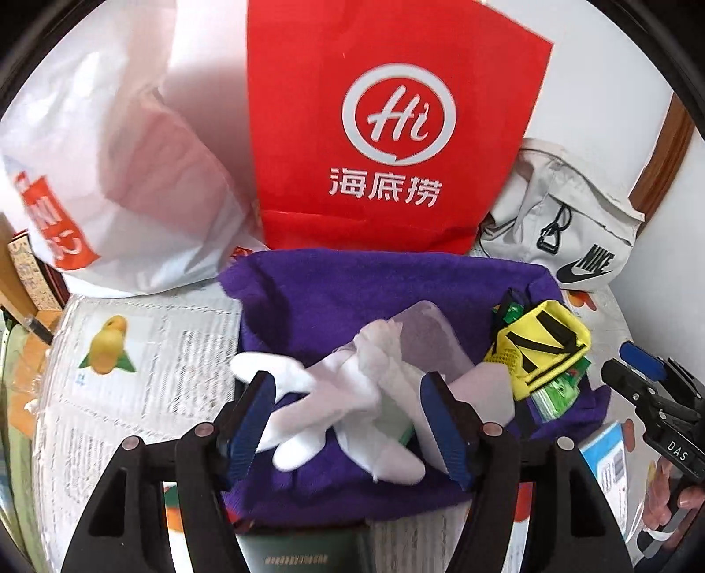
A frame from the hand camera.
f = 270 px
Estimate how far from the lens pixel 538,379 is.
17.8 cm

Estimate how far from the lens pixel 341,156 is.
19.0 cm

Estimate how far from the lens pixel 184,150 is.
15.2 cm

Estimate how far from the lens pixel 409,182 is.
20.8 cm

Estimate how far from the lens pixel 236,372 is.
15.7 cm

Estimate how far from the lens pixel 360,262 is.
23.9 cm

